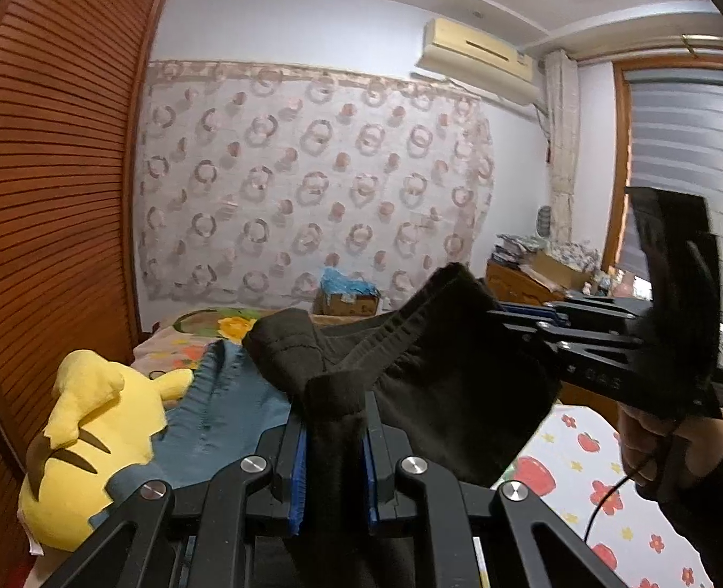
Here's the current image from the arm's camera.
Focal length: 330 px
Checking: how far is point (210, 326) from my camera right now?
1.03 m
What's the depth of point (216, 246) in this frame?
1.72 m
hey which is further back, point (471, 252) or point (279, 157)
point (471, 252)
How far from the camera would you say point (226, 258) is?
1.76 m
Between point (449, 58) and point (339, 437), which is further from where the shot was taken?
point (449, 58)
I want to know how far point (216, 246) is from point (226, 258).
0.09 m
